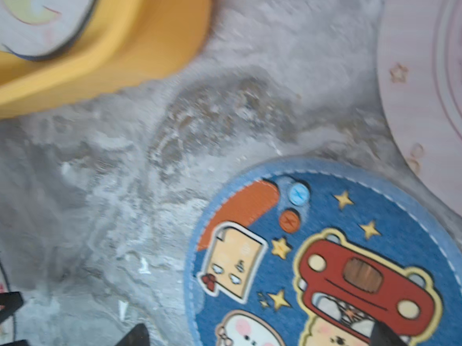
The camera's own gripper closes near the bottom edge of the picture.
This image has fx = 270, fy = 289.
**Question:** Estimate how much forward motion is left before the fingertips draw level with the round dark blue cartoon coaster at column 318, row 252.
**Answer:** Ignoring sideways offset, the round dark blue cartoon coaster at column 318, row 252 is ahead of the fingertips along the gripper's axis by 69 mm.

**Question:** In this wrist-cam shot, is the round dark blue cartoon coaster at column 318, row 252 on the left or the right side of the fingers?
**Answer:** To bring the tool in line with the round dark blue cartoon coaster at column 318, row 252, nudge it right.

